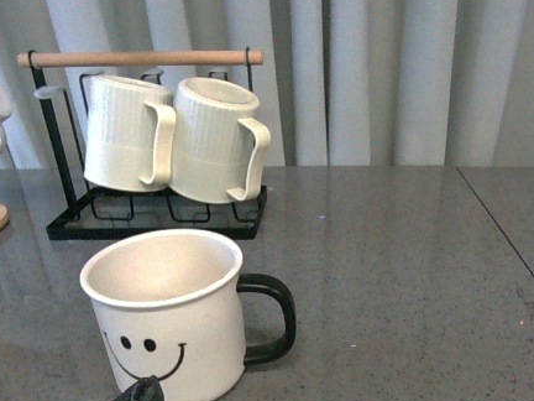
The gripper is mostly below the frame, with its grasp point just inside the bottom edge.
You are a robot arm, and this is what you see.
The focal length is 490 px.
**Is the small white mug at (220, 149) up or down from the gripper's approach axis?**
Go down.

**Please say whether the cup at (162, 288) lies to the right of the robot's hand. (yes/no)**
no

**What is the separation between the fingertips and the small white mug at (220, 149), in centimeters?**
I estimate 39.2 centimeters.

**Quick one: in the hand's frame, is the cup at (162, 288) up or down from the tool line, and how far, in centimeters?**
It's 11.4 centimeters down in the gripper's frame.

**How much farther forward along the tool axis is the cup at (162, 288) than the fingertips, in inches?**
8.8 inches or so.

